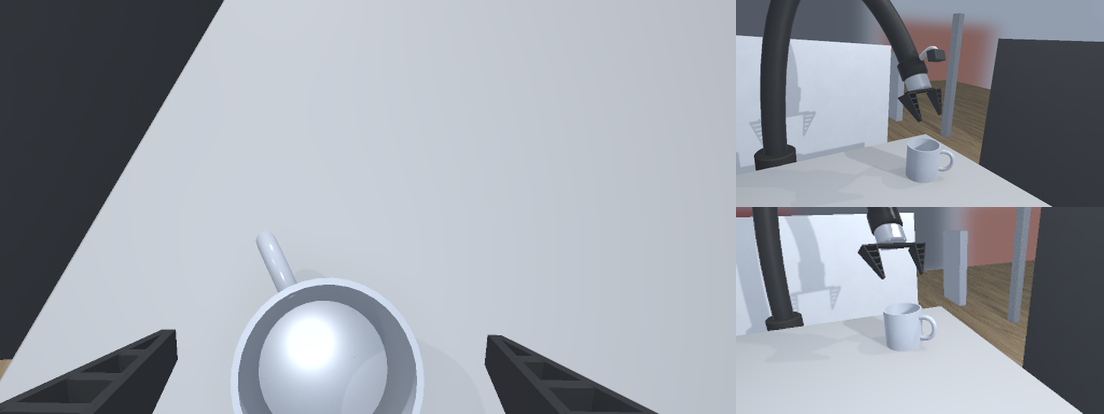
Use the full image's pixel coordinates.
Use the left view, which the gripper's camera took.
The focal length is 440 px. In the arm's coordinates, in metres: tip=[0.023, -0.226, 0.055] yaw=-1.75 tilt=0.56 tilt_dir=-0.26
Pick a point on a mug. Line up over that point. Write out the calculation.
Mug: pixel (324, 367)
Going straight down, the gripper lands at: (320, 345)
Offset right in the picture: about 0.003 m
Offset up in the picture: about -0.012 m
Picture right, in the arm's axes = (cos(yaw), sin(yaw)) = (cos(-1.75), sin(-1.75)) = (-0.178, -0.984)
Picture up, in the arm's axes = (-sin(yaw), cos(yaw)) = (0.984, -0.178)
Move = offset right * picture right + offset up * picture up = 0.003 * (-0.178, -0.984) + (-0.012) * (0.984, -0.178) = (-0.012, -0.001) m
Target = tip + move = (0.023, -0.226) + (-0.012, -0.001) = (0.011, -0.227) m
Length of the move = sqrt((-0.012)^2 + (-0.001)^2) = 0.012 m
Lined up before moving (within 0.02 m)? 0.012 < 0.02, so yes
